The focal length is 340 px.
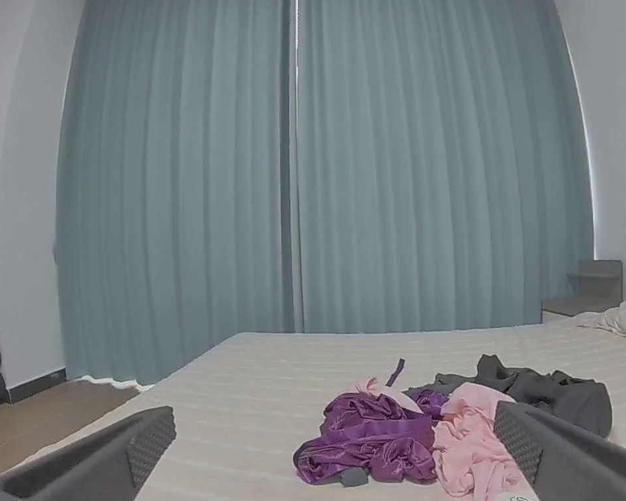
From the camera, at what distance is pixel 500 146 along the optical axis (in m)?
1.687

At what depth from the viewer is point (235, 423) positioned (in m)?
0.705

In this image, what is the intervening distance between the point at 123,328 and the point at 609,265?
9.170 ft

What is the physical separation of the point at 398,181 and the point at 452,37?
958mm

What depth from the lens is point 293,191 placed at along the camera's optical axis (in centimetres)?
181.6

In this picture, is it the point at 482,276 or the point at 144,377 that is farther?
the point at 144,377

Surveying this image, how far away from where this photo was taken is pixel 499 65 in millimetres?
1677

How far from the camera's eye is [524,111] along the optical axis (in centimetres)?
167.0

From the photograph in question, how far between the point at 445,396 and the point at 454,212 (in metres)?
1.252

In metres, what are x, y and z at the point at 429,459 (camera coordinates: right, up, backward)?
(0.179, -0.330, -0.469)

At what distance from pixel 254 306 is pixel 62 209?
143.6cm

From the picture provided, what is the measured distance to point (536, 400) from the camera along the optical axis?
530 mm

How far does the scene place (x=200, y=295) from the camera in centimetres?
185.8

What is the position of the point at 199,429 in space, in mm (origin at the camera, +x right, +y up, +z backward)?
(-247, -384, -672)

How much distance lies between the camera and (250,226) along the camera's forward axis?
6.020ft

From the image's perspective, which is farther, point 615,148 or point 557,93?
point 557,93

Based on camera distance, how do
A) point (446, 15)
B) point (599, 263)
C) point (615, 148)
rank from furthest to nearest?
point (446, 15), point (599, 263), point (615, 148)

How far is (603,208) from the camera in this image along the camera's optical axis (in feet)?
5.010

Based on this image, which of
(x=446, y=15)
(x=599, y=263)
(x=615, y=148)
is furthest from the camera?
(x=446, y=15)

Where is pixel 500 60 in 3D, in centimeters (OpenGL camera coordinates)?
(110.0, 112.6, -167.9)

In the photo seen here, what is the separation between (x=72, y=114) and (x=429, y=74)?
7.526ft

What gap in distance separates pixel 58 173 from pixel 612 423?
282.8 centimetres
